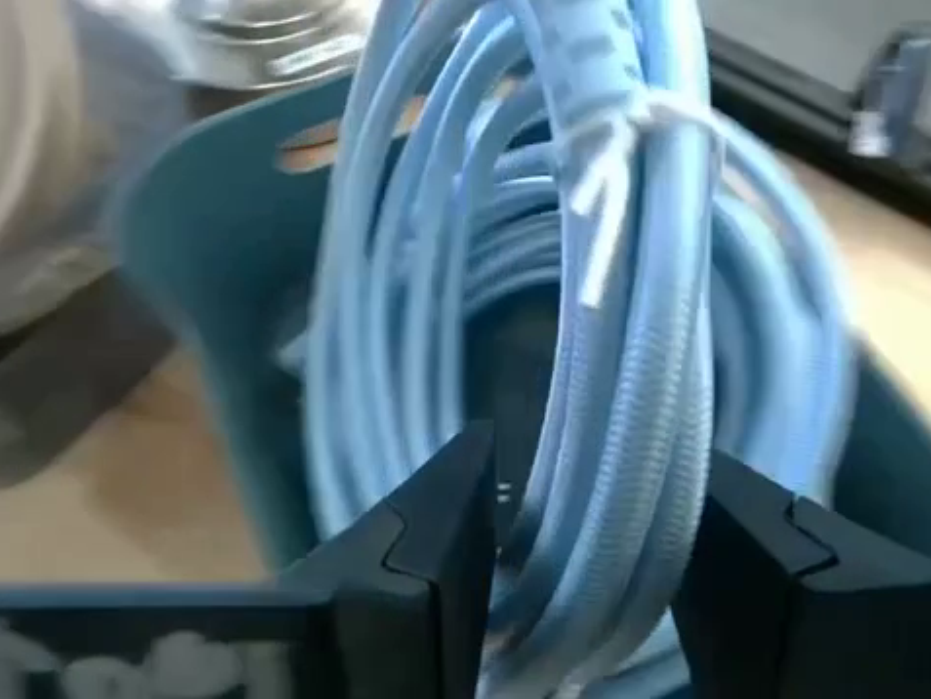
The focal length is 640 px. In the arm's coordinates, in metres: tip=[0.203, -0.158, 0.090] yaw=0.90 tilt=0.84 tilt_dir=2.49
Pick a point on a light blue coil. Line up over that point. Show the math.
Light blue coil: at (606, 387)
Going straight down, the gripper lands at: (584, 452)
Offset right in the image: about 0.000 m
Offset up in the image: about -0.004 m
Image right, in the arm's axes = (cos(yaw), sin(yaw)) = (cos(0.90), sin(0.90)) = (0.622, 0.783)
Image up, in the arm's axes = (-sin(yaw), cos(yaw)) = (-0.783, 0.622)
Move = offset right * image right + offset up * image up = 0.000 * (0.622, 0.783) + (-0.004) * (-0.783, 0.622) = (0.003, -0.002) m
Goal = tip + move = (0.203, -0.158) + (0.003, -0.002) = (0.206, -0.160) m
Length of the move = sqrt(0.003^2 + (-0.002)^2) = 0.004 m
Lined up before the move (within 0.02 m)? 0.004 < 0.02, so yes
